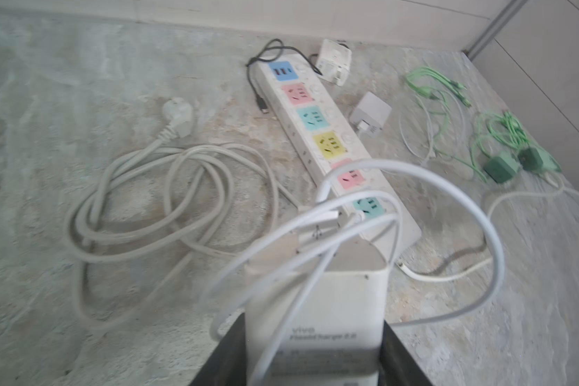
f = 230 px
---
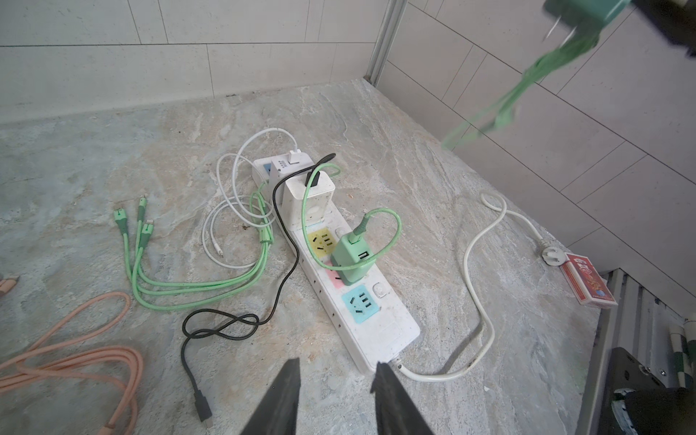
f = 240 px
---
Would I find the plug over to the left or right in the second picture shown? Right
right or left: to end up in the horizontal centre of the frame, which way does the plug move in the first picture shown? Right
